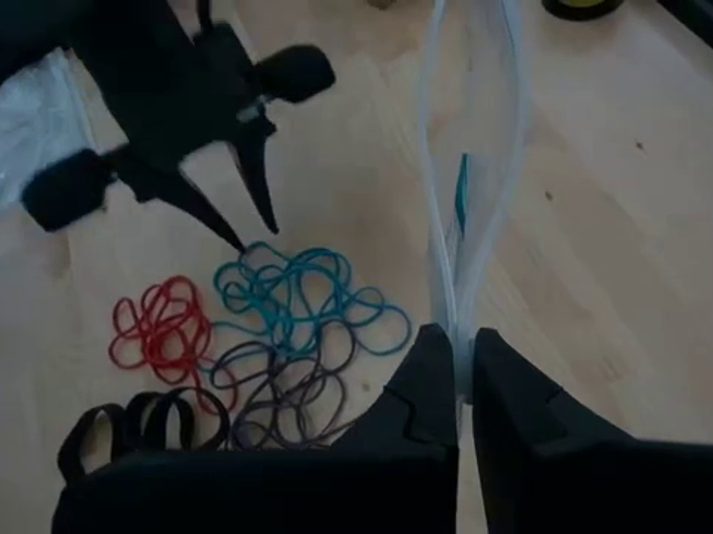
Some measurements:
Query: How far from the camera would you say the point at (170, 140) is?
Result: 25.8cm
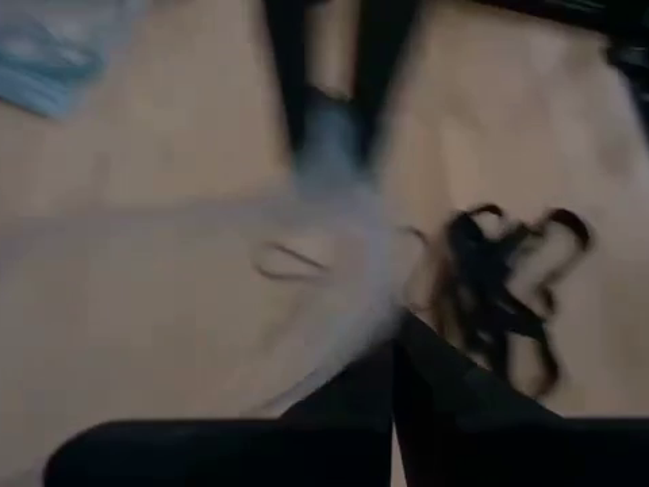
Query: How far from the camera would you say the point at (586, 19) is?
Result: 50.4cm
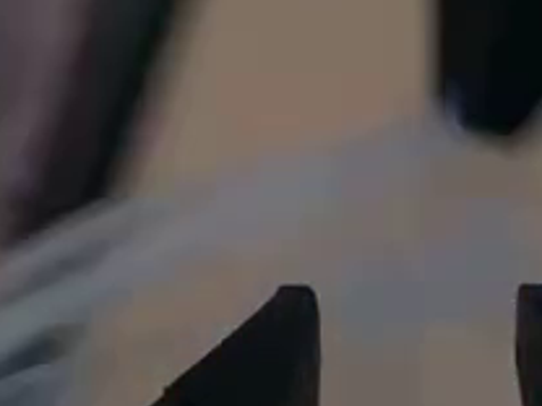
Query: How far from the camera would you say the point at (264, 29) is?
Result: 43.0cm
